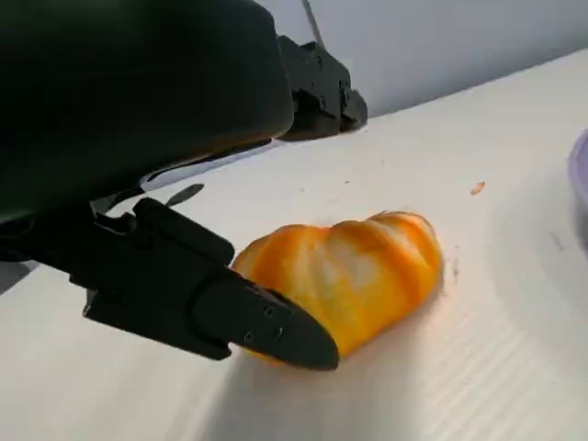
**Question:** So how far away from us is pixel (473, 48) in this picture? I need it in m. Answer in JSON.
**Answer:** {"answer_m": 0.384}

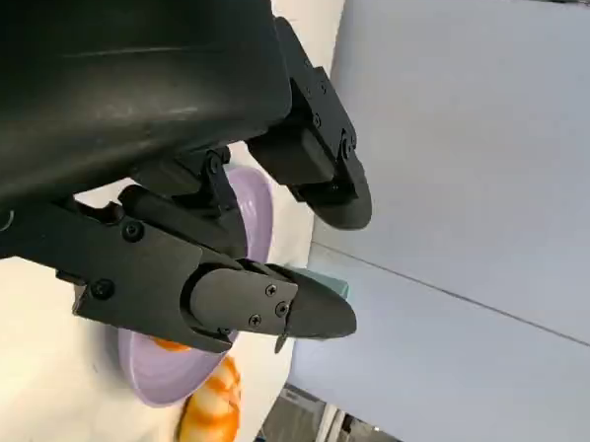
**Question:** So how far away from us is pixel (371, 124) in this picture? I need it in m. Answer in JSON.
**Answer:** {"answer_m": 0.527}

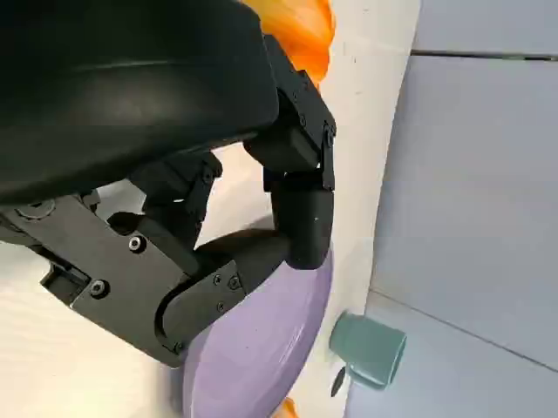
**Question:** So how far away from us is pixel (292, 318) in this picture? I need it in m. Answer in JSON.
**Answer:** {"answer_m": 0.365}

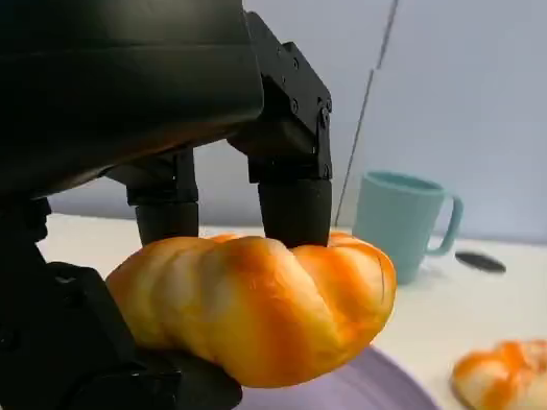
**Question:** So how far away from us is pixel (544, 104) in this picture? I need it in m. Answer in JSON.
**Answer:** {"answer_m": 0.499}

